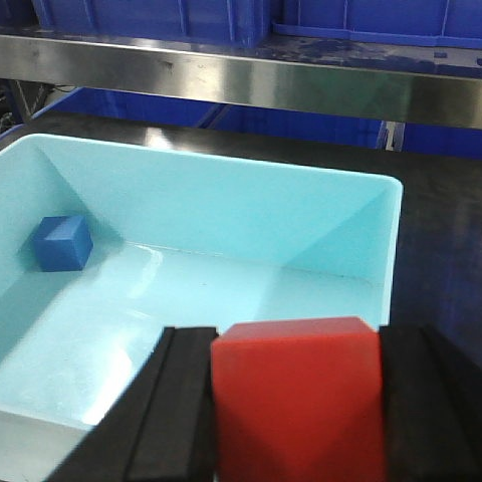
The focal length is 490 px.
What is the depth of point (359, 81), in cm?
56.8
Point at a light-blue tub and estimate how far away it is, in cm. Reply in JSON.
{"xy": [209, 240], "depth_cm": 44.2}
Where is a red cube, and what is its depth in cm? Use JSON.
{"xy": [298, 382], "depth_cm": 9.2}
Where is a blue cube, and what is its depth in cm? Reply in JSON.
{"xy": [61, 241], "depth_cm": 41.1}
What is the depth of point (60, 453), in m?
0.242
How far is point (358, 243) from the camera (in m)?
0.408
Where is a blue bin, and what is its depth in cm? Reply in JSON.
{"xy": [470, 24], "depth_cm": 67.9}
